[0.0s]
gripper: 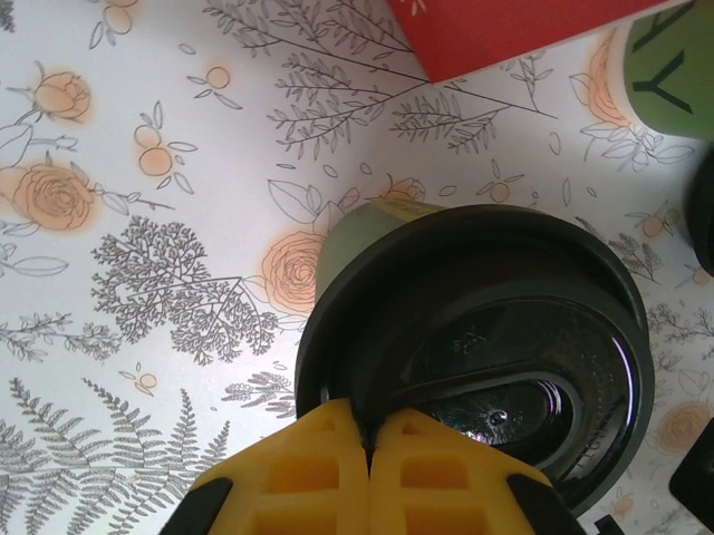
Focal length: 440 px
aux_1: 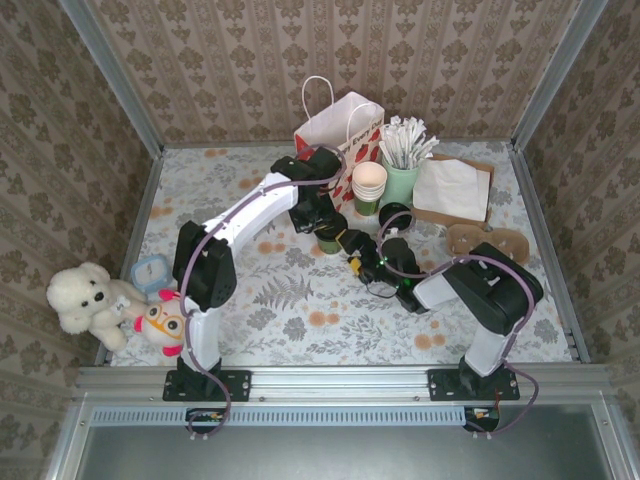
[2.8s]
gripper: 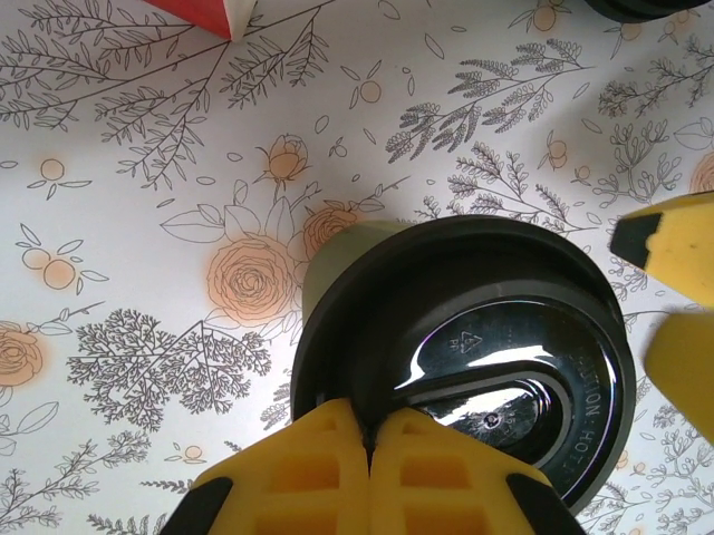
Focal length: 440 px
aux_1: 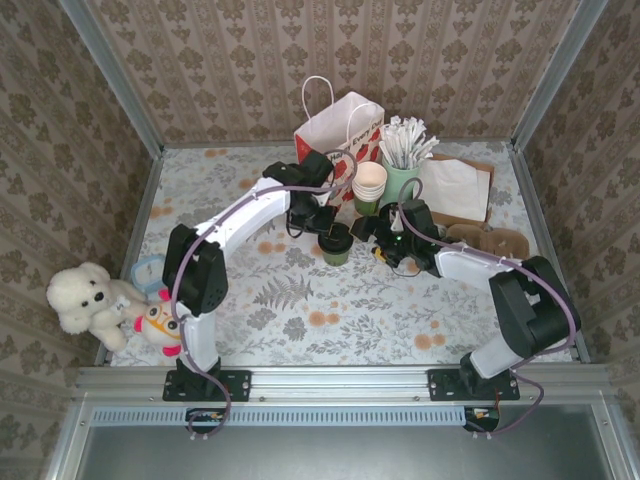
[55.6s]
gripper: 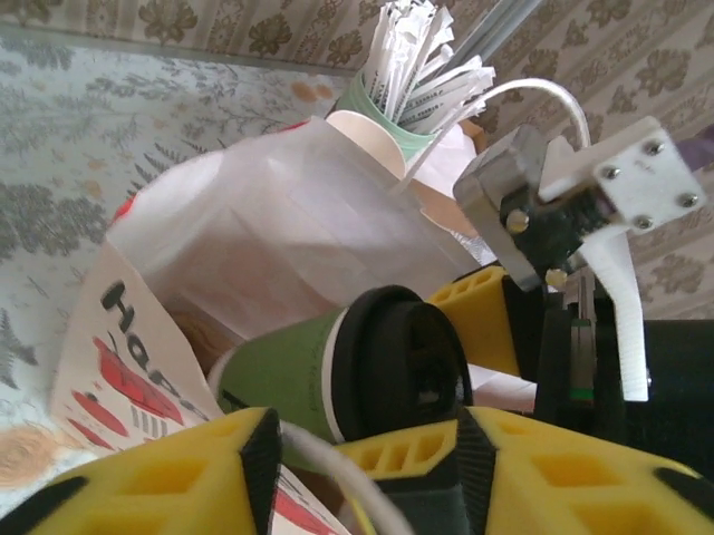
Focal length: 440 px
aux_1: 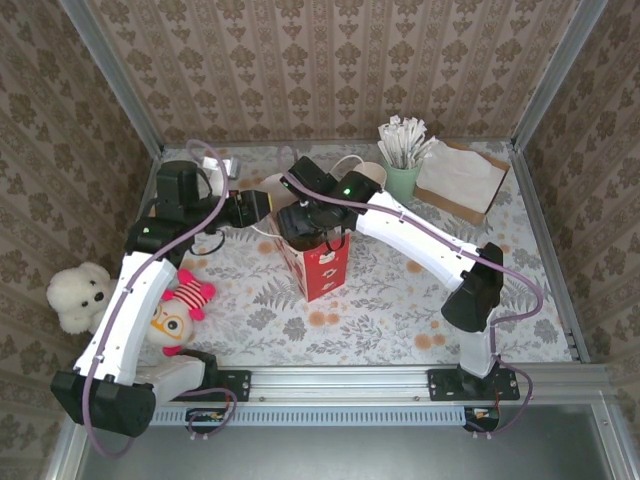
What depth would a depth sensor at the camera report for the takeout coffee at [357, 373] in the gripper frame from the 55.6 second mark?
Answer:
16.5 centimetres
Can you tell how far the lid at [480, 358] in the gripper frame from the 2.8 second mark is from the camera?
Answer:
9.2 centimetres
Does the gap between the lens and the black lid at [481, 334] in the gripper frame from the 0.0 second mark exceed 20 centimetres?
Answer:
no
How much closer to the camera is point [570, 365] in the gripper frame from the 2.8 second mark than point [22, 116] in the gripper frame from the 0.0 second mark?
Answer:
6.7 centimetres
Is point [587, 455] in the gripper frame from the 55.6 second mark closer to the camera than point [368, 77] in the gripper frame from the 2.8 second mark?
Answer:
yes
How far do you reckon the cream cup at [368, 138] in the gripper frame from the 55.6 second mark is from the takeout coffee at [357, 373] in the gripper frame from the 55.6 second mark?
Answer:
29.7 centimetres
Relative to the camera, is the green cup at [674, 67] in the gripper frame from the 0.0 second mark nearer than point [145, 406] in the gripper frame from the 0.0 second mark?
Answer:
yes
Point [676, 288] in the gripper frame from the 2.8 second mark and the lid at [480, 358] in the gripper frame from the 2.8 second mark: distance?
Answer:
12.9 centimetres
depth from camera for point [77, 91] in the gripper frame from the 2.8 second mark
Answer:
16.5 centimetres
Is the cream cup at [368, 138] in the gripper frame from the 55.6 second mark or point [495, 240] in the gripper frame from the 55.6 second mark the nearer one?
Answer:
point [495, 240] in the gripper frame from the 55.6 second mark
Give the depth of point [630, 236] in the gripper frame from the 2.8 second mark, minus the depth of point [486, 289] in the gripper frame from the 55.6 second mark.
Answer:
-3.0 centimetres
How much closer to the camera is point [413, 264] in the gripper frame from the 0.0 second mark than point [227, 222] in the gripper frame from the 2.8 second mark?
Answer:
9.6 centimetres
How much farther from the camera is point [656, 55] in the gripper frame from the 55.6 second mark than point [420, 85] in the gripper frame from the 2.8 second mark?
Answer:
45.6 centimetres
